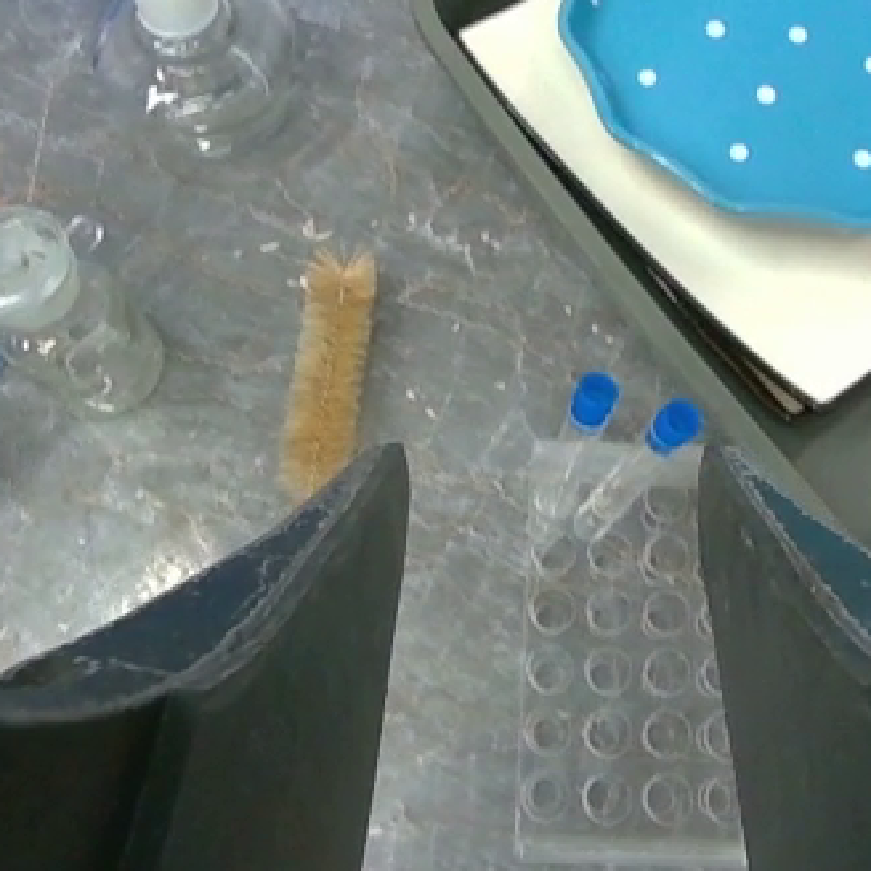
Input: How far does the hand have to reach forward to get level with the white-capped dropper bottle @ (195, 43)? Tell me briefly.
Output: That'd be 0.254m.
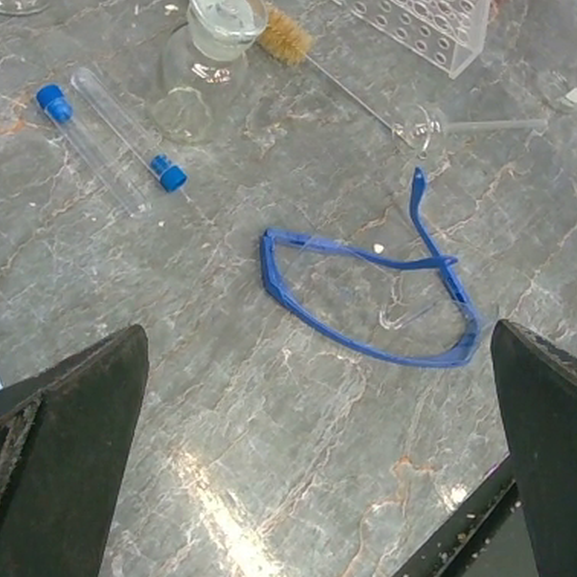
Input: How far does the hand have to reach forward to get level with the blue cap @ (51, 98)? Tell me briefly.
Output: That'd be 0.182m.
